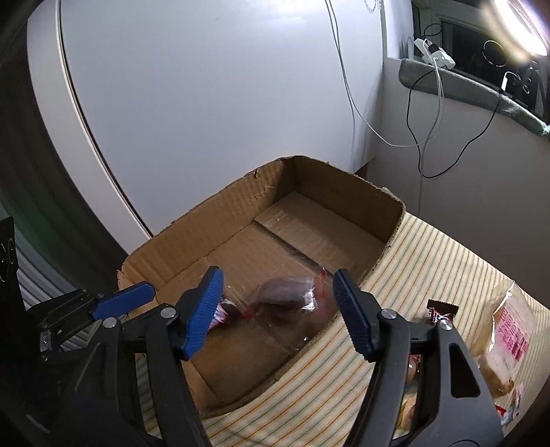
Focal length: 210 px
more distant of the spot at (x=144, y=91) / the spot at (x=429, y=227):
spot at (x=429, y=227)
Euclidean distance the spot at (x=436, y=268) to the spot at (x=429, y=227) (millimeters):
66
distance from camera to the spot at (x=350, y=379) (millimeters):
133
